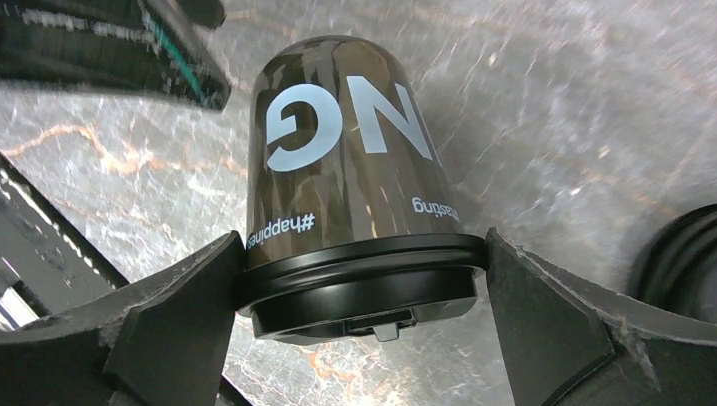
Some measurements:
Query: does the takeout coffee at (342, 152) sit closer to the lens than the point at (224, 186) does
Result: yes
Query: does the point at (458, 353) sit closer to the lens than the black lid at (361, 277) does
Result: no
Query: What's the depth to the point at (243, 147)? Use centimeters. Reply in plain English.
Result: In this image, the depth of the point at (243, 147) is roughly 24.9 cm.
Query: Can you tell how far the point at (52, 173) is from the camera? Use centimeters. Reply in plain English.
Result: The depth of the point at (52, 173) is 27.5 cm.
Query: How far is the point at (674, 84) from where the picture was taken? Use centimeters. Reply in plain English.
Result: The camera is separated from the point at (674, 84) by 20.5 cm.
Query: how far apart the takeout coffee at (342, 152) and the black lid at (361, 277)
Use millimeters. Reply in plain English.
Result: The actual distance between the takeout coffee at (342, 152) and the black lid at (361, 277) is close to 39 mm.
